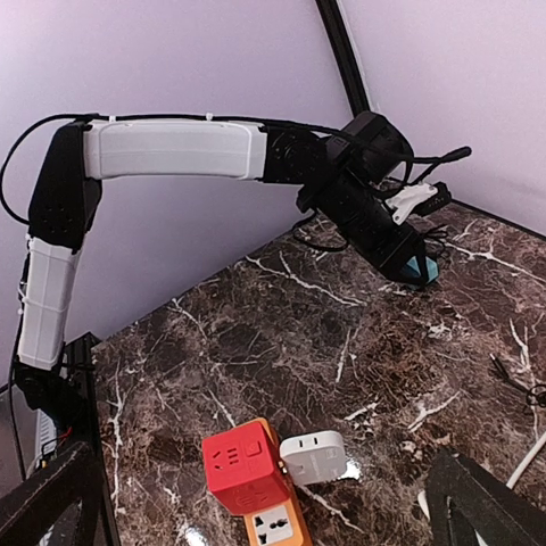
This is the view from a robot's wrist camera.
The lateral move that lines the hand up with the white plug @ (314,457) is 4 centimetres right.
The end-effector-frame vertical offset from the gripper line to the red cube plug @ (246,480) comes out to 19 centimetres down.
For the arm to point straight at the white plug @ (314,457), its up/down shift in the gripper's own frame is 19 centimetres down.
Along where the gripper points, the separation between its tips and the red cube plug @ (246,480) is 13 centimetres.
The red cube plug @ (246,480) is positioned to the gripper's left.
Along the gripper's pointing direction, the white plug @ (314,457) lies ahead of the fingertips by 15 centimetres.
